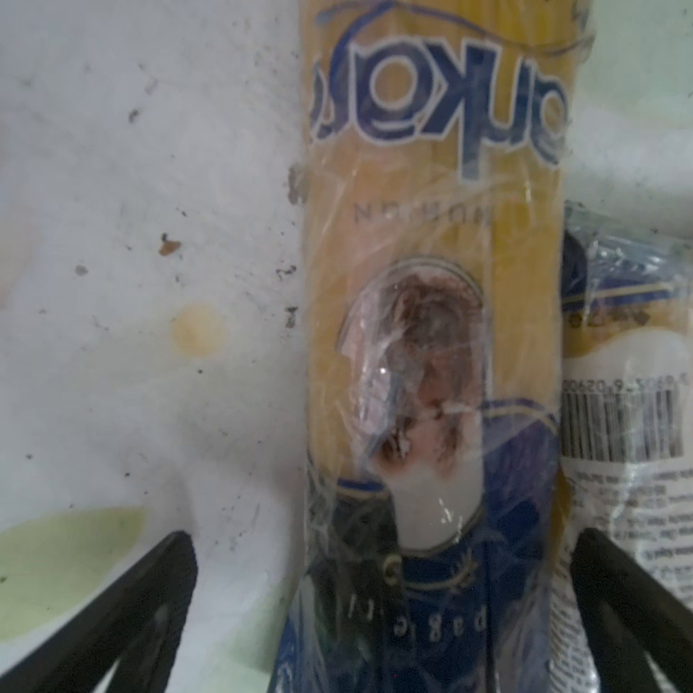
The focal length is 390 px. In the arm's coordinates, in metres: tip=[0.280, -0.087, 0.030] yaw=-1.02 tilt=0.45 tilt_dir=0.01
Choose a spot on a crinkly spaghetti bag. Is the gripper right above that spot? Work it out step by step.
Crinkly spaghetti bag: at (440, 82)
Where the gripper would land: (383, 558)
Error right in the picture: about 0.008 m
Error up in the picture: about 0.096 m
Picture right, in the arm's axes = (cos(yaw), sin(yaw)) = (cos(-1.02), sin(-1.02)) = (0.523, -0.852)
Picture up, in the arm's axes = (-sin(yaw), cos(yaw)) = (0.852, 0.523)
Move = error right * picture right + error up * picture up = 0.008 * (0.523, -0.852) + 0.096 * (0.852, 0.523) = (0.086, 0.043) m
Goal = tip + move = (0.280, -0.087) + (0.086, 0.043) = (0.366, -0.044) m
Length of the move = sqrt(0.086^2 + 0.043^2) = 0.096 m
Lined up (within 0.02 m)? 0.096 >= 0.02, so no
